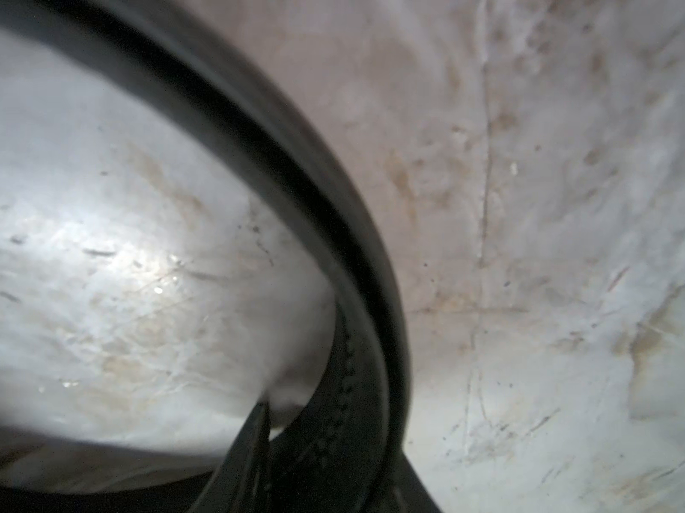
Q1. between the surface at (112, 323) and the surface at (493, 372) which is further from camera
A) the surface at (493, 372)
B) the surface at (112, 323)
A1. A

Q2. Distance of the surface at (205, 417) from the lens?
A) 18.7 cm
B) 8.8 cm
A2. B

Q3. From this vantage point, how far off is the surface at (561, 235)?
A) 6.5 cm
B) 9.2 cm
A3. B

